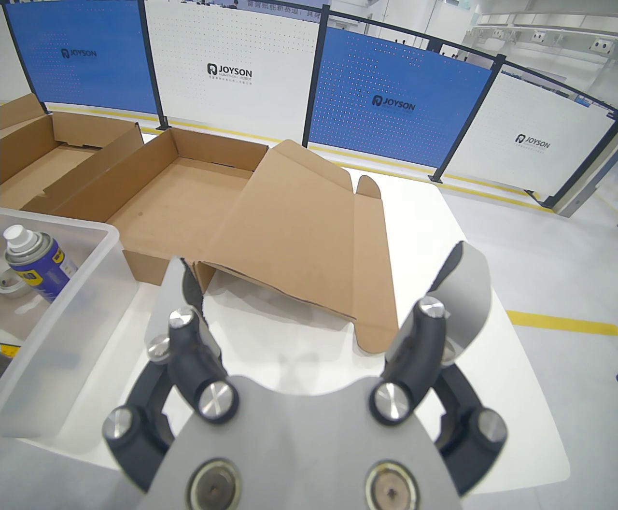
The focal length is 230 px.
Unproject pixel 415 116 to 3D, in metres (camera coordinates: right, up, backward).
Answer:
(0.982, 1.184, -2.084)

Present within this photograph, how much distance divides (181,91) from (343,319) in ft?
8.928

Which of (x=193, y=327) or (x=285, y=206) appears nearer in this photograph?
(x=193, y=327)

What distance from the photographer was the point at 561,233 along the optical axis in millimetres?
2038

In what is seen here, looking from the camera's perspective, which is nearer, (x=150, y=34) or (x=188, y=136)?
(x=188, y=136)

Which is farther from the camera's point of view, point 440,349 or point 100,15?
point 100,15

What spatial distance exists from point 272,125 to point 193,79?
815mm

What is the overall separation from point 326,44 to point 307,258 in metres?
2.196

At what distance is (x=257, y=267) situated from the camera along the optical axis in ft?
0.903

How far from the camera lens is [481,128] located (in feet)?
6.683

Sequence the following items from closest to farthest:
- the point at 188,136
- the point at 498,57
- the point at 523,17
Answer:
the point at 188,136
the point at 498,57
the point at 523,17

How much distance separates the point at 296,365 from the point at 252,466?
0.230m

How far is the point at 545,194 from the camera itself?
7.816ft

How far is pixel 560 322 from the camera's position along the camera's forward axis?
130.2 centimetres

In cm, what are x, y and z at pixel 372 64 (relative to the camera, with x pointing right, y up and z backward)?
(52.9, 149.1, -184.5)

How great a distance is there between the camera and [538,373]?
1063 millimetres

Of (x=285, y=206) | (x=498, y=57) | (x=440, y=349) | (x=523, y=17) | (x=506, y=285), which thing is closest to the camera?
(x=440, y=349)

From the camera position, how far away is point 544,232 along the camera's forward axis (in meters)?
2.005

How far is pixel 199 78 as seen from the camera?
2.038 m

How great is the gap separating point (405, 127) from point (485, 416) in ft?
8.414

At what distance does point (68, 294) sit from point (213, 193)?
0.980ft

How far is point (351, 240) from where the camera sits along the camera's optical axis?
1.291ft

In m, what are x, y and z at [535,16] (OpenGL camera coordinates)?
(2.019, 2.043, -1.743)
